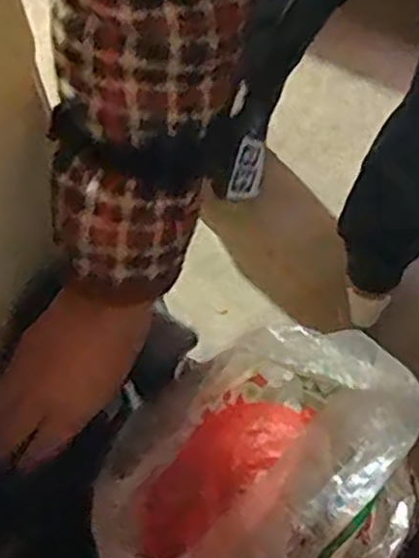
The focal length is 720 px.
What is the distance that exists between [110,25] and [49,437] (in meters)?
0.268

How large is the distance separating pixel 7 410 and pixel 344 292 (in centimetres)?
74.9

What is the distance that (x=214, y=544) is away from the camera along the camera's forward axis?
0.643 metres

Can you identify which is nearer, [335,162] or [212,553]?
[212,553]

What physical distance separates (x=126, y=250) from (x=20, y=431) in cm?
15.6

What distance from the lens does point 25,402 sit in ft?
1.582

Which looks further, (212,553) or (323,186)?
(323,186)

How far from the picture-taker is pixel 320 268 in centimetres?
116.8

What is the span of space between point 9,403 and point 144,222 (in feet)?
0.528

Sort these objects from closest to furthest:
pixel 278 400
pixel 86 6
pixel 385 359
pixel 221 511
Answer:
pixel 86 6 < pixel 385 359 < pixel 221 511 < pixel 278 400

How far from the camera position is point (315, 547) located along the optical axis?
0.614 meters

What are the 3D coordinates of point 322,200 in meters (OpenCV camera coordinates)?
(0.191, -0.132, 1.202)

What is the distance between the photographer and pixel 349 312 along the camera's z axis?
1.128 metres

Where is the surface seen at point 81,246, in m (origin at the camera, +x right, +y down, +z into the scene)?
(-0.073, -0.019, 0.426)

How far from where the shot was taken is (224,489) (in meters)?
0.704

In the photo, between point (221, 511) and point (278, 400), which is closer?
point (221, 511)

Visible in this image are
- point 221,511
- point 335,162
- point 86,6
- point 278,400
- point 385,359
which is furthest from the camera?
point 335,162

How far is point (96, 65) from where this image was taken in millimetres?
371

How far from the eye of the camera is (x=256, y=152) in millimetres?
441

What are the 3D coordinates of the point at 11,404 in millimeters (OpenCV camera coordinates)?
(-130, 82, 488)

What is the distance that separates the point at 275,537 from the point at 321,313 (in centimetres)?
54.4

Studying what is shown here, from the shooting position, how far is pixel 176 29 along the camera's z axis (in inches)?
14.12

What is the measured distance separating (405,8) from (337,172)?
309 millimetres
